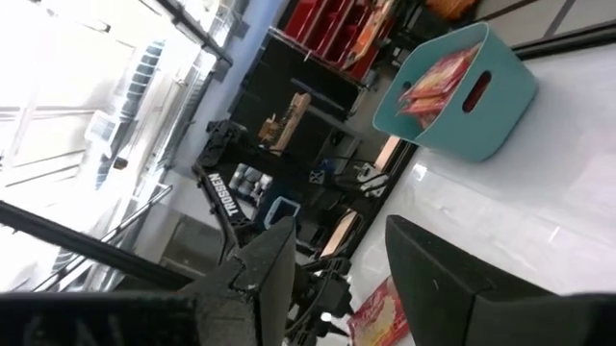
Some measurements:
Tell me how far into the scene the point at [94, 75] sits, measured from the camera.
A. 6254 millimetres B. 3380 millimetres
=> B
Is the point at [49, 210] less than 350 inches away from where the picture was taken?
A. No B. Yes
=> B
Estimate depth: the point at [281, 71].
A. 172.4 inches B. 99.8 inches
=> A
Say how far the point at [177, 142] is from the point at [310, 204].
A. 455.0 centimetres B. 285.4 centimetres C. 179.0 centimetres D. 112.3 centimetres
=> A
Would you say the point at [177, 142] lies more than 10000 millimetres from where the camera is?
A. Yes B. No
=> B
